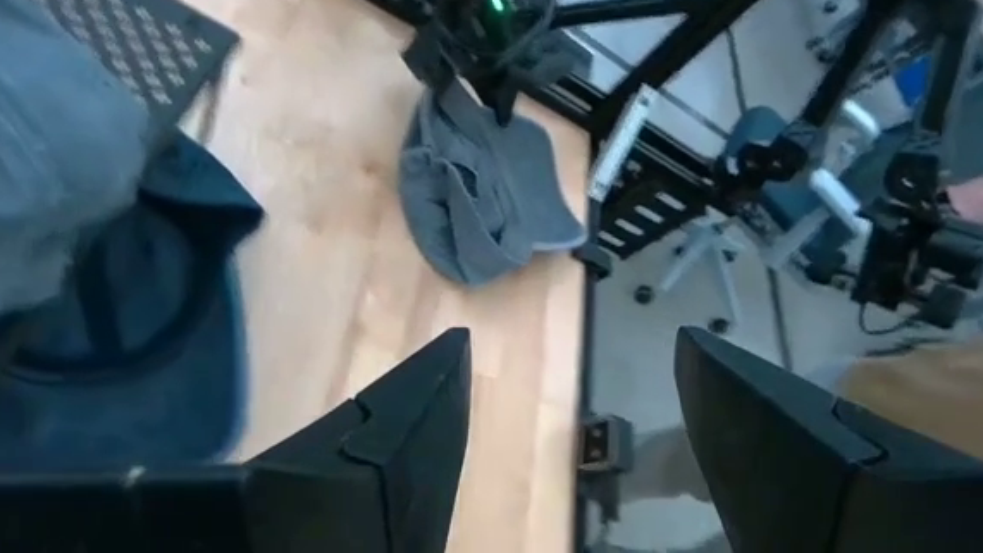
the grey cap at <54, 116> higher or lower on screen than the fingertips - higher
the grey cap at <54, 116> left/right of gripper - left
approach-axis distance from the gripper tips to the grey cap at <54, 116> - 9 cm
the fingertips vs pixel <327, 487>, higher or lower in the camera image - higher
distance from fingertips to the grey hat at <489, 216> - 44 cm
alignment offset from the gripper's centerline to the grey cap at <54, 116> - 16 cm to the left, 3 cm up
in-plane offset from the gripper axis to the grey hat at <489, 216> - 4 cm to the left, 10 cm down
